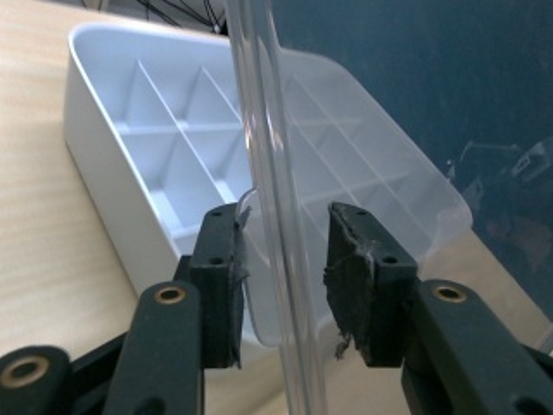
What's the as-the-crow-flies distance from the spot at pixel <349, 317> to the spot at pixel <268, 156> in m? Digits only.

0.043

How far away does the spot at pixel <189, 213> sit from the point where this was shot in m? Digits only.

0.280

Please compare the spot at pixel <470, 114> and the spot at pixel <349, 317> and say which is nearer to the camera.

spot at pixel <349, 317>

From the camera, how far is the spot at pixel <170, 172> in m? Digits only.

0.284

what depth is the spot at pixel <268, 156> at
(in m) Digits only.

0.095

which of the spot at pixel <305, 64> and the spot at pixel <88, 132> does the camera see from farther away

spot at pixel <88, 132>

